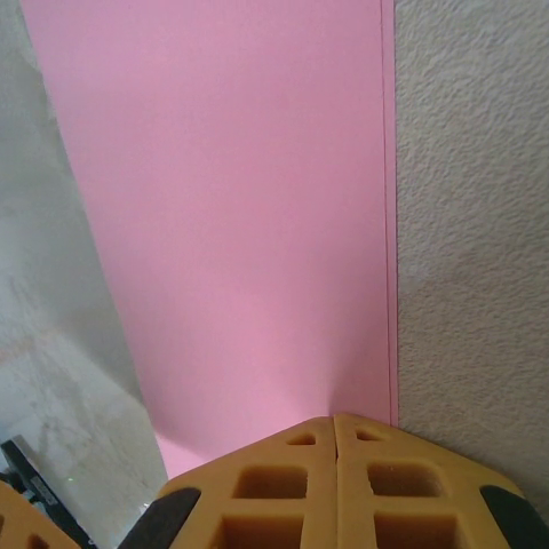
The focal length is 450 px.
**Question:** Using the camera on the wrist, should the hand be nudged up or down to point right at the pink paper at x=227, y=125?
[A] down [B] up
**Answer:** [B]

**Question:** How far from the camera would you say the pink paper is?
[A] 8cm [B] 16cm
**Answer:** [A]

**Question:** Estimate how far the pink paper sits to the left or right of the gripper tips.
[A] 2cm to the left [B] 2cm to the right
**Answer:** [A]

